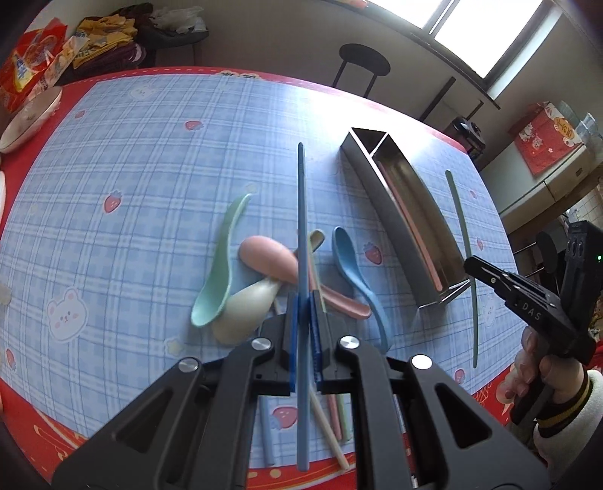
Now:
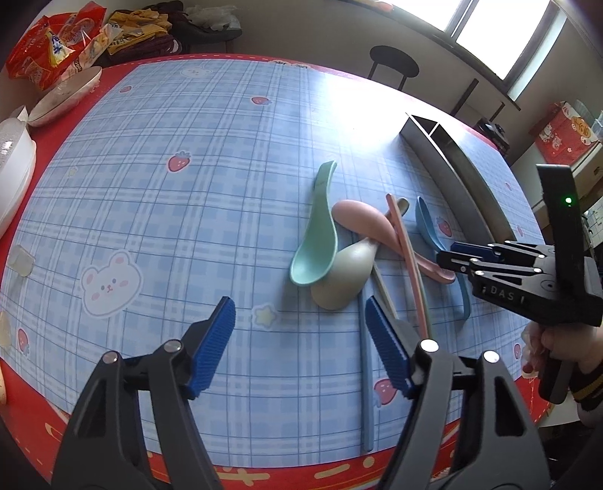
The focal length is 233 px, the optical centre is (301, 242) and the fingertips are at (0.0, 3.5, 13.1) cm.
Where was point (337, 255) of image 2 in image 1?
[230, 298]
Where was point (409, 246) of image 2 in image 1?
[314, 283]
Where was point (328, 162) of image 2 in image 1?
[241, 196]
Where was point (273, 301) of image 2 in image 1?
[180, 335]
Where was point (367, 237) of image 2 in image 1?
[268, 276]
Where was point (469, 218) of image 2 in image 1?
[402, 242]
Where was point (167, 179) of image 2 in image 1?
[102, 221]
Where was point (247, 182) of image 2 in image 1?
[165, 222]
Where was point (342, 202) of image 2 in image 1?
[248, 239]
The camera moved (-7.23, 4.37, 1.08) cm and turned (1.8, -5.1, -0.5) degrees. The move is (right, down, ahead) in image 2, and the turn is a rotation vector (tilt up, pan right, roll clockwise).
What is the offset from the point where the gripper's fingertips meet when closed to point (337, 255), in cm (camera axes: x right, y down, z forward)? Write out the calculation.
In image 1: (230, 298)
Lens distortion: small
With the camera's turn undone = (230, 298) rotated by (-1.8, 5.1, 0.5) degrees = (251, 304)
Parallax in x = 251 - 337 = -86 px
Pixels from centre = 251 - 301 = -50 px
Depth = (focal length * move right - pixels from centre * move ahead) / parallax = (233 * (-7.23) - (-50) * 1.08) / (-86) = (-1684.59 - (-54)) / (-86) = -1630.59 / (-86) = 19.0 cm
Right of the camera = (x - centre x) * depth / focal length = (337 - 301) * 19.0 / 233 = 2.9 cm
Down from the camera = (y - centre y) * depth / focal length = (255 - 242) * 19.0 / 233 = 1.1 cm
From the fingertips = (right, down, depth) - fingertips = (2.9, 1.1, 19.0) - (0.0, 3.5, 13.1) = (2.9, -2.4, 5.9) cm
Between the fingers? no
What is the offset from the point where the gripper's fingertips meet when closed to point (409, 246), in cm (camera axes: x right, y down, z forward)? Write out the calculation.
In image 1: (314, 283)
Lens distortion: too large to triangulate
Depth: about 21.2 cm
Right of the camera: about 10.7 cm
Down from the camera: about 0.4 cm
From the fingertips = (right, down, depth) - fingertips = (10.7, 0.4, 21.2) - (0.0, 3.5, 13.1) = (10.7, -3.1, 8.1) cm
Between the fingers? no
